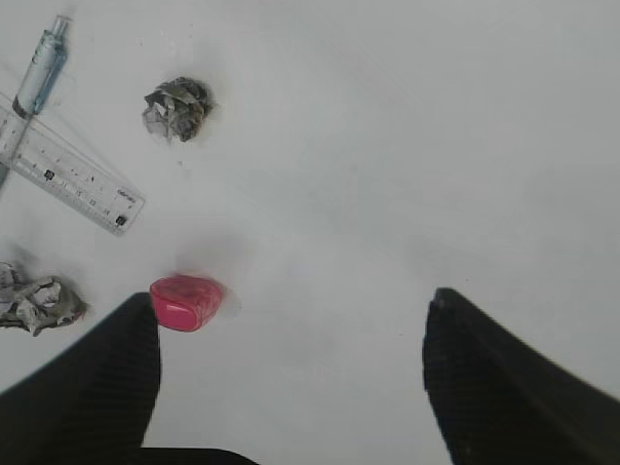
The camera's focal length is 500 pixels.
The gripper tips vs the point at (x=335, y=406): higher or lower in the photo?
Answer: The gripper tips are higher in the photo.
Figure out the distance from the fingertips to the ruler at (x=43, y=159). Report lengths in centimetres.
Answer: 24 cm in a straight line.
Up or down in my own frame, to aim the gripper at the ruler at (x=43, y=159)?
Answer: It's down.
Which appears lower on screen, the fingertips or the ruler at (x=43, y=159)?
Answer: In the photo, the fingertips appear lower than the ruler at (x=43, y=159).
